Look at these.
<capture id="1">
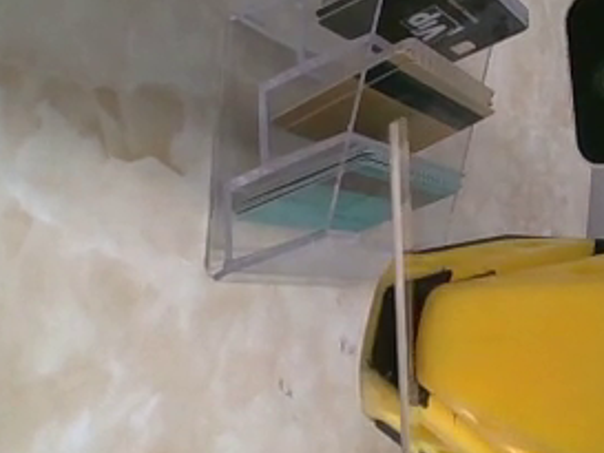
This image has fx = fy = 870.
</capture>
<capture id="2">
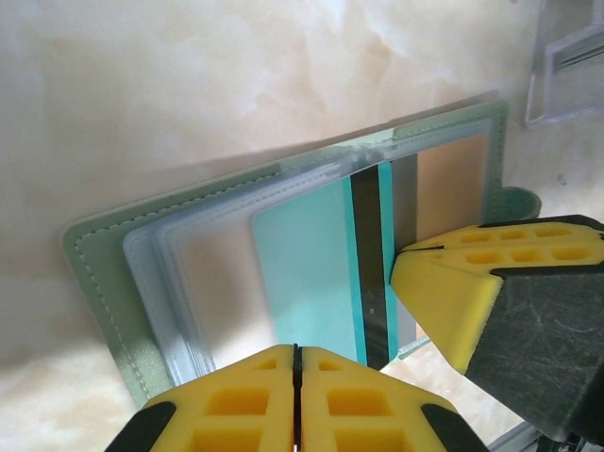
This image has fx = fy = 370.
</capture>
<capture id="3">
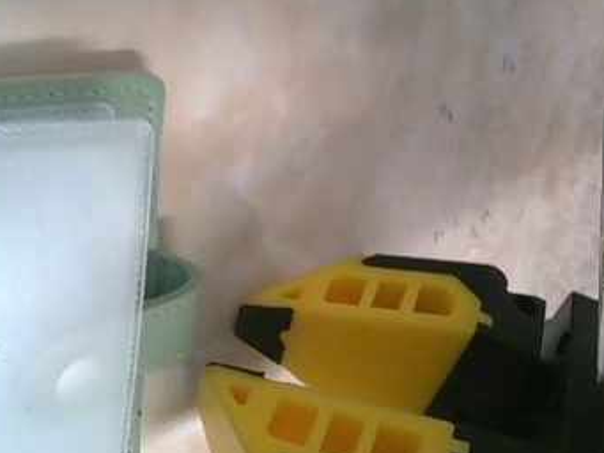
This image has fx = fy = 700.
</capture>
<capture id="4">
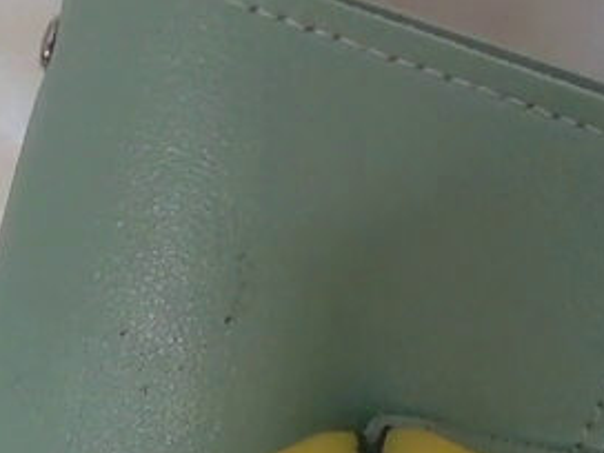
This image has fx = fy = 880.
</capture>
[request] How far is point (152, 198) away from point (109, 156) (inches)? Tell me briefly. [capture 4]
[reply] About 0.3 inches.
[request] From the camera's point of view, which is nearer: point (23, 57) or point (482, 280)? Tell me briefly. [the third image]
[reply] Point (23, 57), by the look of it.
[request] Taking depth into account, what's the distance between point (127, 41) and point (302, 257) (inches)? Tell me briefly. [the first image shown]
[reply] Looks like 4.9 inches.
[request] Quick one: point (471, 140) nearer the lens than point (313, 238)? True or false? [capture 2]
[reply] false
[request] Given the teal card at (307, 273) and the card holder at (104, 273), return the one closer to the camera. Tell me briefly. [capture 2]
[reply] The card holder is nearer.
